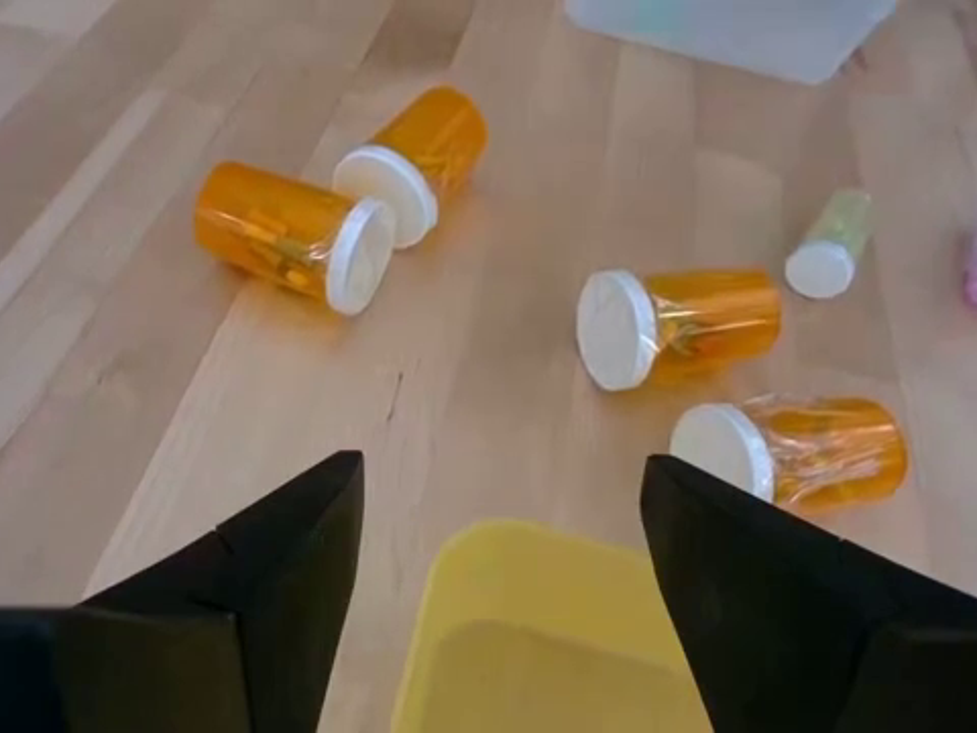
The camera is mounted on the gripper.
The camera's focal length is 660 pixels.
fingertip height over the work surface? 0.120 m
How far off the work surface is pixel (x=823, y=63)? 0.016 m
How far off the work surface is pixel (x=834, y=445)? 0.040 m
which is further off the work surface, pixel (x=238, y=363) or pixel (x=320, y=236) pixel (x=320, y=236)
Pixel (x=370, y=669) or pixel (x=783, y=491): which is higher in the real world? pixel (x=783, y=491)
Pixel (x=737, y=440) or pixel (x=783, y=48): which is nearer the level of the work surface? pixel (x=783, y=48)
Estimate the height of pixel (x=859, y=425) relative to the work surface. 0.040 m
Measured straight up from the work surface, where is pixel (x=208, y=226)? 0.024 m
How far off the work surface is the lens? 0.221 m
